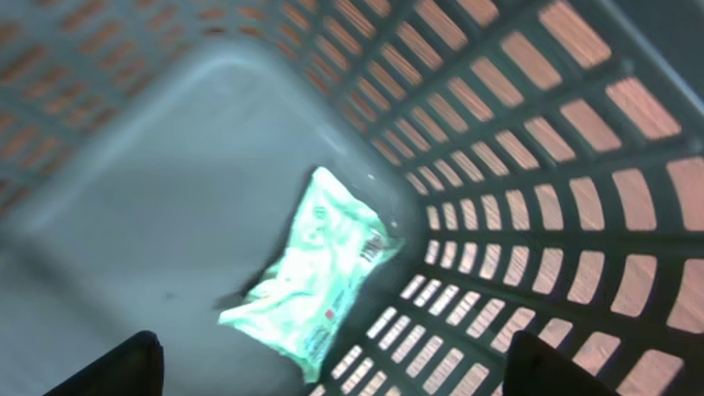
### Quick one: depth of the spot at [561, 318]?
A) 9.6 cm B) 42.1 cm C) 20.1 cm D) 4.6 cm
C)

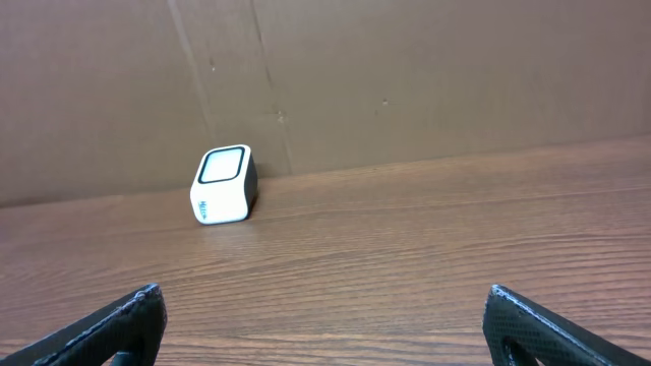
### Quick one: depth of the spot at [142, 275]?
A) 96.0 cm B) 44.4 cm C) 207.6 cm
B)

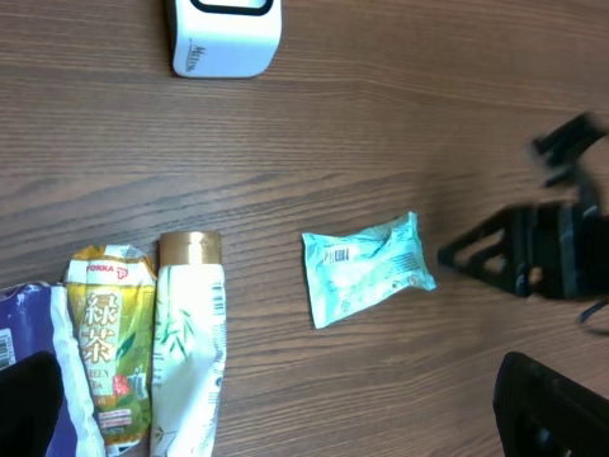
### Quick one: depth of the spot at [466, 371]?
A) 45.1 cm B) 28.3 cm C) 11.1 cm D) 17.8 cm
A)

